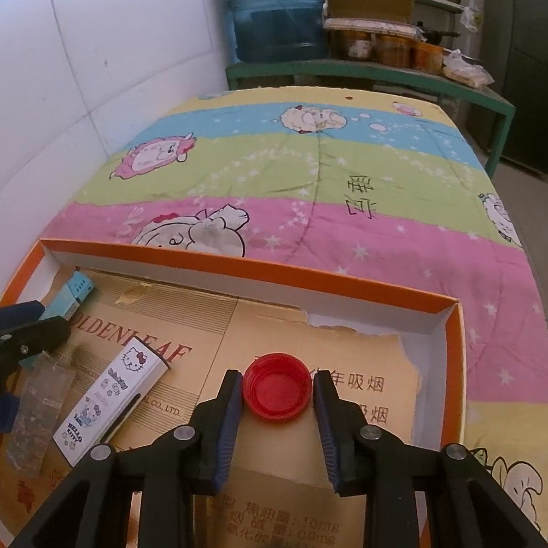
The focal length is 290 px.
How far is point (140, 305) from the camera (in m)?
0.16
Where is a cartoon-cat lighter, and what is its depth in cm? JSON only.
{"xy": [113, 399], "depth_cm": 11.6}
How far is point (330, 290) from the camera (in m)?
0.13
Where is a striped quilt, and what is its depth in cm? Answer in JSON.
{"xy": [317, 174], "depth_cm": 22.7}
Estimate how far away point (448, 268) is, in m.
0.16
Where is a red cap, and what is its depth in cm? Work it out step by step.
Location: (277, 387)
Edge pixels: (277, 352), (277, 422)
Apparent size = 422 - 352 = 70 px
Physical size ≈ 3.0 cm
Distance = focal length · physical size / apparent size = 290 · 3.0 / 70 = 12.4 cm
